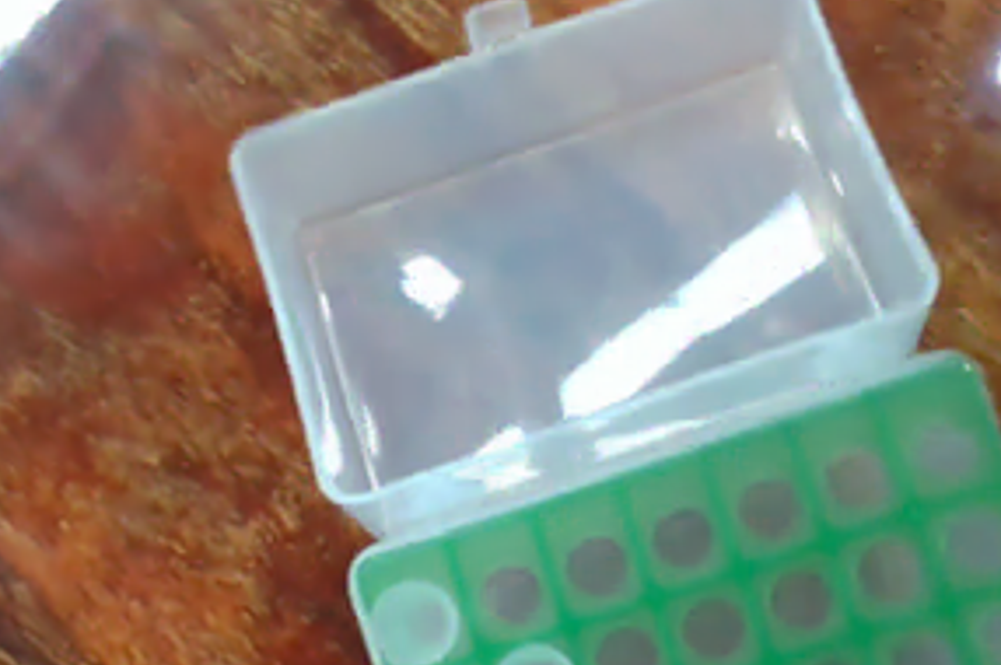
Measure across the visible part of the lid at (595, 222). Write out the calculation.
Actual span ≈ 15.9 cm
Edges: (283, 332), (861, 130)
Apparent span = sqrt((861 - 283)^2 + (332 - 130)^2) = 612 px
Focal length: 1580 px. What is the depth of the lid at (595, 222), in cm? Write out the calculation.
Distance from the camera = focal length * actual span / apparent span = 1580 * 15.9 / 612 = 41.0 cm
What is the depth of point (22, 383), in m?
0.435
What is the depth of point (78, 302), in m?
0.435
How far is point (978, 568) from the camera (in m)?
0.292
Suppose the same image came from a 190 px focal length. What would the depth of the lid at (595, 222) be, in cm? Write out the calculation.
Distance from the camera = focal length * actual span / apparent span = 190 * 15.9 / 612 = 4.9 cm
